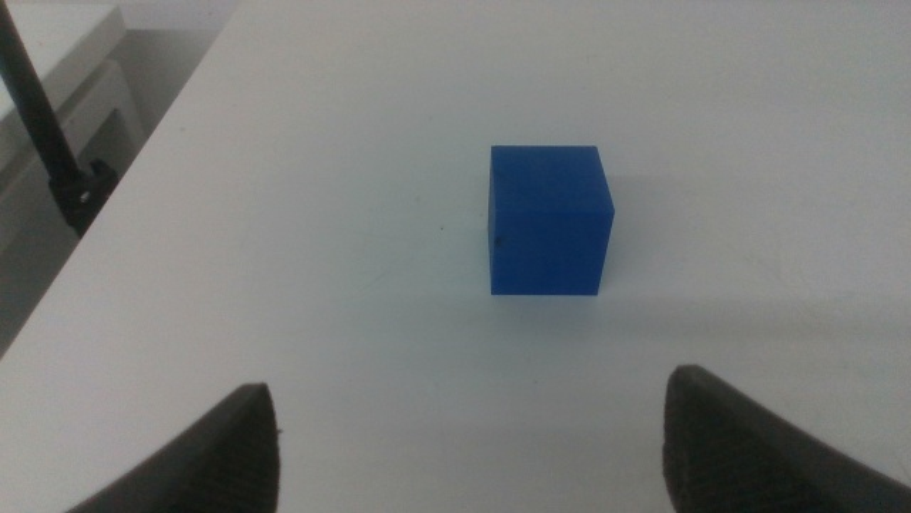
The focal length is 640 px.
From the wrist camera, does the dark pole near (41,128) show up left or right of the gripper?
For the dark pole near (41,128), it's left.
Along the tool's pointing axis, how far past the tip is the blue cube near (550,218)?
It's 145 mm.
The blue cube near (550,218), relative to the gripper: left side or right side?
The answer is right.
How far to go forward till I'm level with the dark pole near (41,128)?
It's 331 mm.
